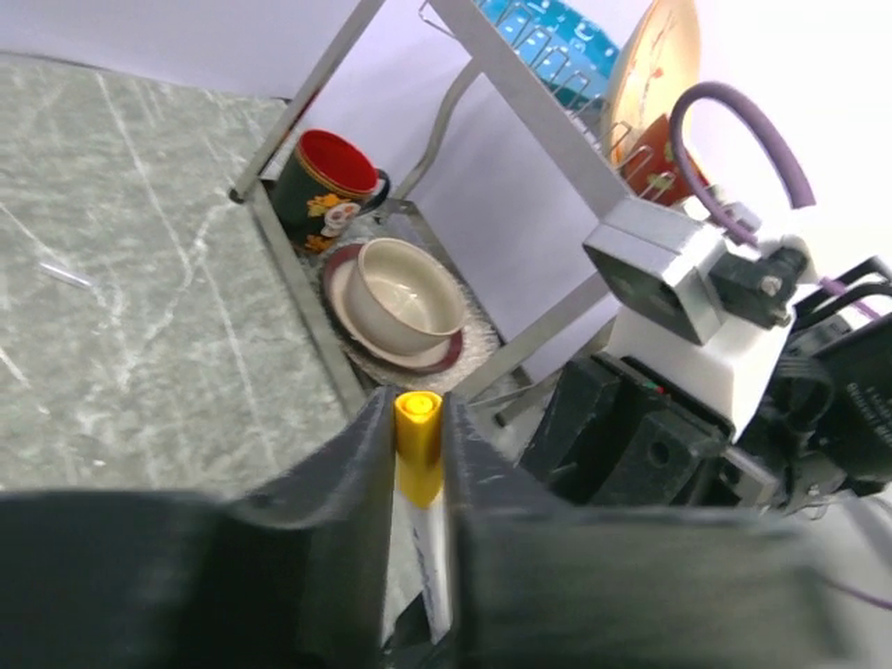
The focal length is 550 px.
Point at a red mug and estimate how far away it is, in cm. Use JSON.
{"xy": [324, 179], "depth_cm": 60.3}
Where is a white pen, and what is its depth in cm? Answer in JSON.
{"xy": [425, 544], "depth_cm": 15.6}
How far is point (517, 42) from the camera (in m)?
0.55
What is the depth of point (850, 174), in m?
0.58
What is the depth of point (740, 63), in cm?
62.1
